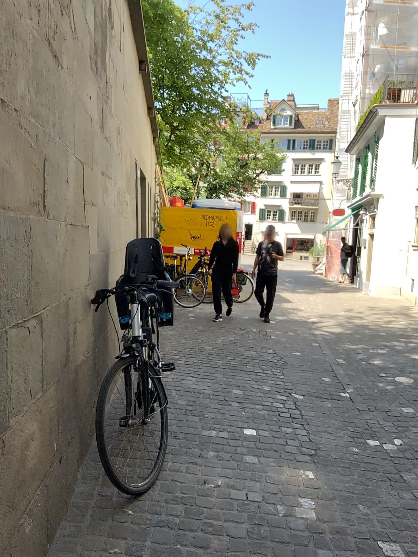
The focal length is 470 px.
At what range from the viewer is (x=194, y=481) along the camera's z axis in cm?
257

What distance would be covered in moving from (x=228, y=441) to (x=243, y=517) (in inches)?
34.7

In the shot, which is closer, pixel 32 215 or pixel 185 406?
pixel 32 215

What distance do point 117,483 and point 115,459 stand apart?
1.46 ft

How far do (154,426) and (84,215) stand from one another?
4.96 feet

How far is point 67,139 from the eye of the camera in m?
2.22

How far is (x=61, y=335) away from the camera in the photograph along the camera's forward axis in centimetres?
211

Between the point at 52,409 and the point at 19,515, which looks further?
the point at 52,409

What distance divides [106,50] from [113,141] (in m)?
0.71

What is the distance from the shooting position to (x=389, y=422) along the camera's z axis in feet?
12.3

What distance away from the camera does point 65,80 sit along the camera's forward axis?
216 cm

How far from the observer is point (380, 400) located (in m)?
4.25

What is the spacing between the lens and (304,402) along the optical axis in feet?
13.4

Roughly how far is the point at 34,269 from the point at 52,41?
979 millimetres

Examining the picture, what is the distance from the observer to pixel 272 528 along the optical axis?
2.19 meters

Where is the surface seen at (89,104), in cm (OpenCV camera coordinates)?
(-73, -104, 280)

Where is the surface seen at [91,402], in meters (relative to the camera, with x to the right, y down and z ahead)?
(-0.73, 0.77, 2.86)

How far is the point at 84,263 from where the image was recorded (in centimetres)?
269

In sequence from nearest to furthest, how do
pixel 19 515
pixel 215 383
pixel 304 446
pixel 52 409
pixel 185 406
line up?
pixel 19 515 < pixel 52 409 < pixel 304 446 < pixel 185 406 < pixel 215 383

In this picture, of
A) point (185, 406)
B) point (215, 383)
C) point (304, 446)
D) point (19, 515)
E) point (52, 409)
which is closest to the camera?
point (19, 515)

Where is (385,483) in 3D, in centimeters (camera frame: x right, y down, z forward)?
(105, 123, 278)

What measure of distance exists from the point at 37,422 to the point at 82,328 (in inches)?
34.8
